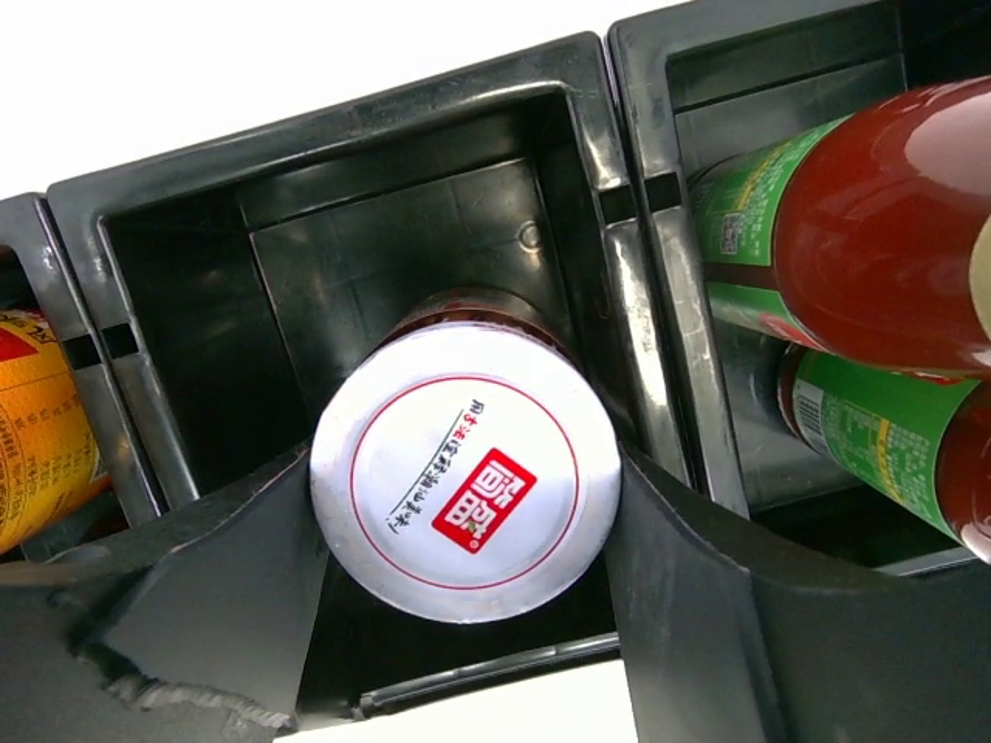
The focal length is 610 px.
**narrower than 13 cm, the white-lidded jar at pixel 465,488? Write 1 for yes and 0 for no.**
1

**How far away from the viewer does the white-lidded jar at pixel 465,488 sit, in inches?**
4.6 in.

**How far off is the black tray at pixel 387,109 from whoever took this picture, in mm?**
The black tray at pixel 387,109 sits about 122 mm away.

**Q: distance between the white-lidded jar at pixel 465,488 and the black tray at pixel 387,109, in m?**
My estimate is 0.078 m.

